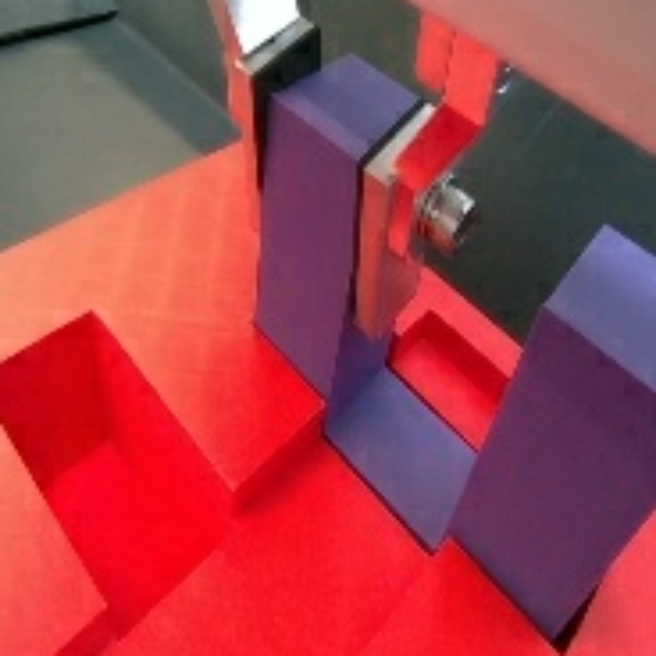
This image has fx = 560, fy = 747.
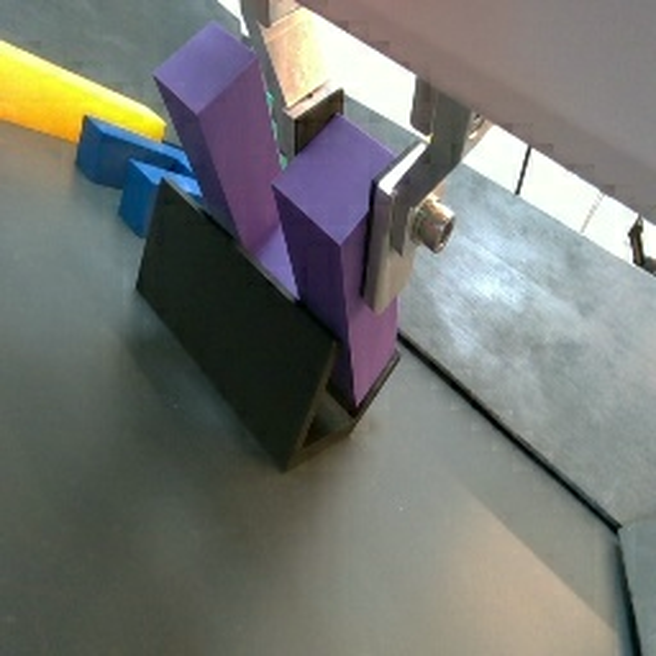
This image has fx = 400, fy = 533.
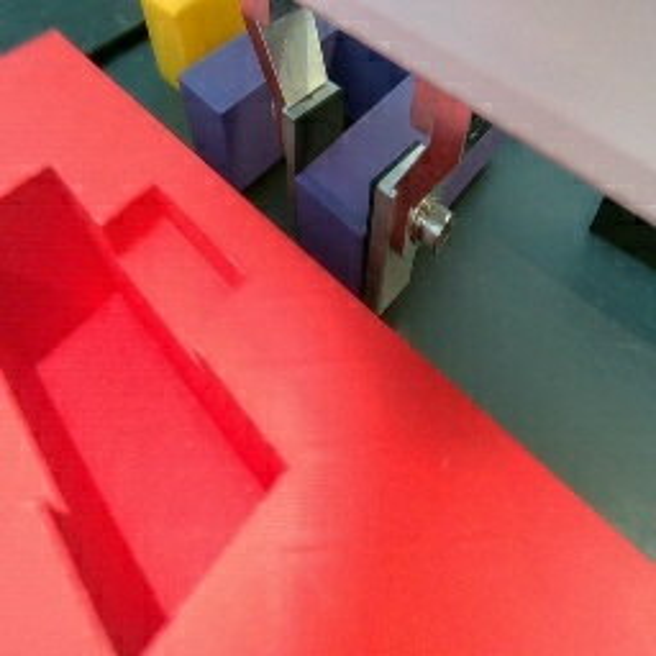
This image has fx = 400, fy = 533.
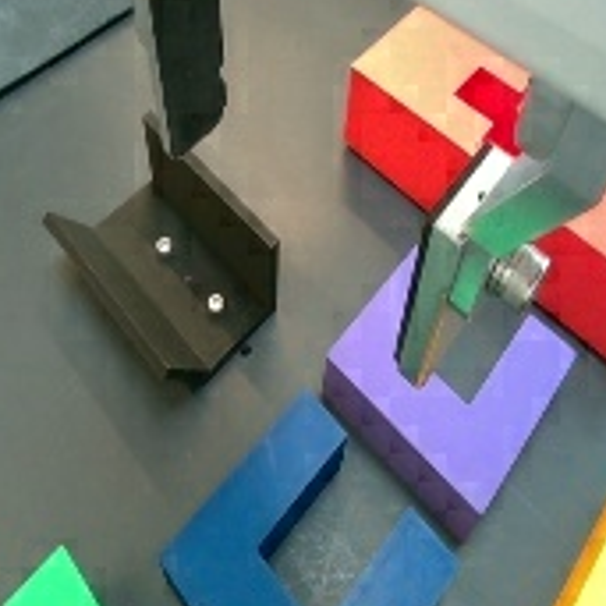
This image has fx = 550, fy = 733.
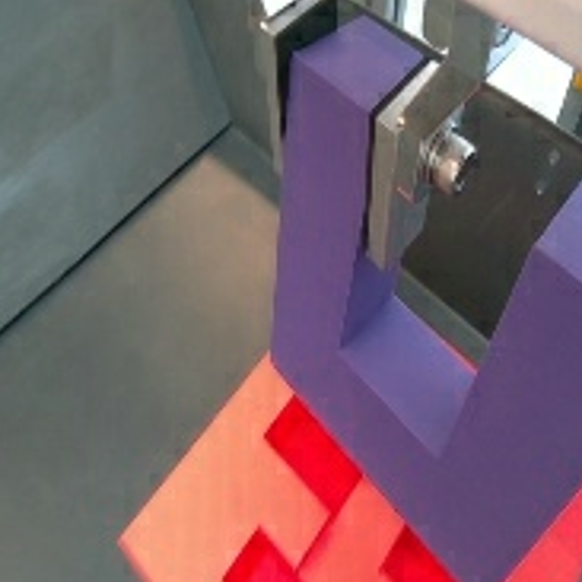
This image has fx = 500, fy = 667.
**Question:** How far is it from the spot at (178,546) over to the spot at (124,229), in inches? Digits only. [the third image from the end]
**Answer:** 2.7

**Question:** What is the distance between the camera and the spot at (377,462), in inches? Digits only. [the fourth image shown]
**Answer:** 12.2

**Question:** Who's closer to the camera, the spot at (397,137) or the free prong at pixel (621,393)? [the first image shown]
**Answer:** free prong at pixel (621,393)

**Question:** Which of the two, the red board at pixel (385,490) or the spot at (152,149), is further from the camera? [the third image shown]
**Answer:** spot at (152,149)

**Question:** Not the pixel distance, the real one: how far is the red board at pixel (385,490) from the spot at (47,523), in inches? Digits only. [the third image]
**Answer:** 2.3

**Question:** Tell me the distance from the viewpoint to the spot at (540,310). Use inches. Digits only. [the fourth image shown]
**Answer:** 14.3

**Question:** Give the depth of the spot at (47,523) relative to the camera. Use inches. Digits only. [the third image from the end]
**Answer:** 2.7

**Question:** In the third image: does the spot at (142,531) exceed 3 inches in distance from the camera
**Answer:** Yes

